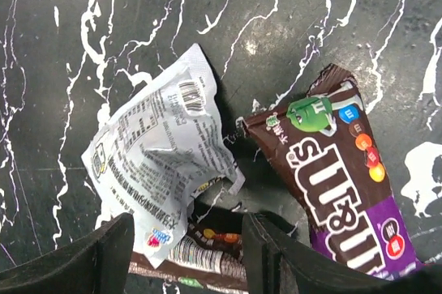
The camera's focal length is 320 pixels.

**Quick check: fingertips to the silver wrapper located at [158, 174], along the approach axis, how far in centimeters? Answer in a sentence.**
The axial distance from the jaws to the silver wrapper located at [158, 174] is 2.3cm.

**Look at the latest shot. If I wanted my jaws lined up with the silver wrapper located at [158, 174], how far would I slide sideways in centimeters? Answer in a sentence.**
For the fingers to line up with the silver wrapper located at [158, 174], the hand should shift 1.5cm left.

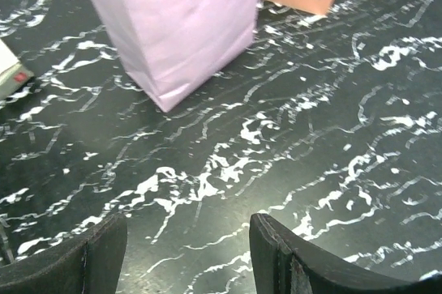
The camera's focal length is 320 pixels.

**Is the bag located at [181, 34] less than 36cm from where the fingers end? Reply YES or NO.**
YES

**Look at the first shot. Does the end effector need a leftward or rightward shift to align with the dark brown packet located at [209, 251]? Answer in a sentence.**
To reach the dark brown packet located at [209, 251], the hand has to go right.

